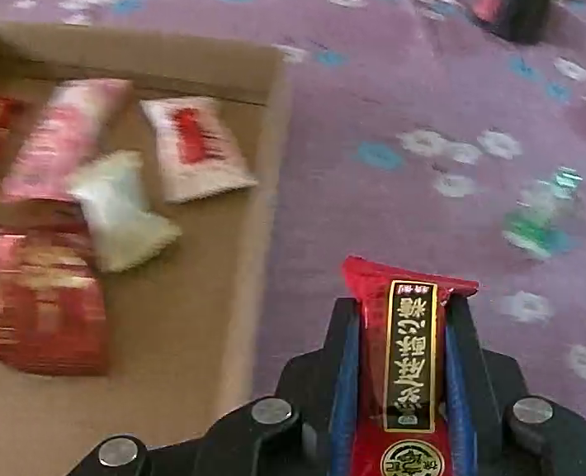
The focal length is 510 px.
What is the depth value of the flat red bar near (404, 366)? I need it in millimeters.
about 105 millimeters

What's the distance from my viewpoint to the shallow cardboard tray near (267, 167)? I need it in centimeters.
about 21.3 centimeters

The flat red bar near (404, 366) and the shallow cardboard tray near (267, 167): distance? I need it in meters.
about 0.127 meters

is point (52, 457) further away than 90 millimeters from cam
yes

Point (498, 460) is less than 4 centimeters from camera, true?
no

